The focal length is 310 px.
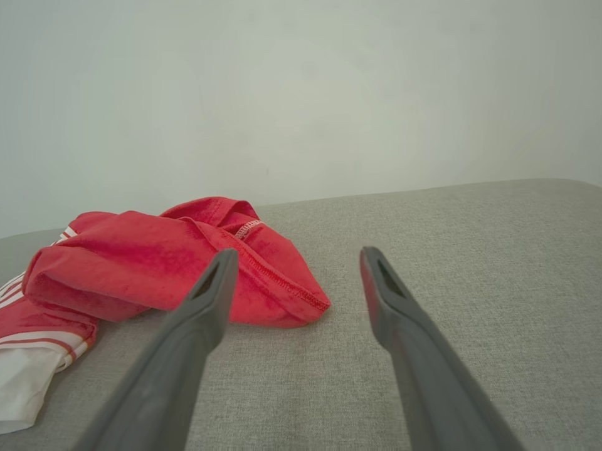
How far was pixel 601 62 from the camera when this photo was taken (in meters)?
0.49

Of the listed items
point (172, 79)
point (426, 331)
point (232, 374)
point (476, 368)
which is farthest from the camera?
point (172, 79)

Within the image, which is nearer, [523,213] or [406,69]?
[523,213]

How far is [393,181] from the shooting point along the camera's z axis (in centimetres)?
61.1

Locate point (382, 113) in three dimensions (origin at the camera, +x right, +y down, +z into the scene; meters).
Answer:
(0.148, -0.203, 0.565)

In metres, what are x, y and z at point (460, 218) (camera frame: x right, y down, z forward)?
(0.176, -0.008, 0.334)

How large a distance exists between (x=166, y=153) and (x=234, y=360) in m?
0.54

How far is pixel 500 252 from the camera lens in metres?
0.27

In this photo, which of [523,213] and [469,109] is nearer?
[523,213]

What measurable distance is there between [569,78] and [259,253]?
60.7 cm

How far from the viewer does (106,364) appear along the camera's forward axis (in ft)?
0.74

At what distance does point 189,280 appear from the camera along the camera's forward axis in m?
0.23

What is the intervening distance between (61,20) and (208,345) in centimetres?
73.9

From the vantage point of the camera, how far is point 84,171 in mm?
675

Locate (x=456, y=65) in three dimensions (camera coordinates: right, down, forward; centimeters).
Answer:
(26.0, -26.8, 52.1)

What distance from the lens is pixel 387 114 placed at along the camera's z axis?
565 millimetres

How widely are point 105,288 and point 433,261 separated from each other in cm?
26.3

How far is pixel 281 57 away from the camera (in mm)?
548

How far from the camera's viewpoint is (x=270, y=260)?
262 mm

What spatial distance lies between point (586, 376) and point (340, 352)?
147 mm

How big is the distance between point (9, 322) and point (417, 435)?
342 mm

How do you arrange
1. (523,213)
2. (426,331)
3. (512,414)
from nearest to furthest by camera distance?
1. (426,331)
2. (512,414)
3. (523,213)

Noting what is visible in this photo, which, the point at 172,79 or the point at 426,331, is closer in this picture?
the point at 426,331
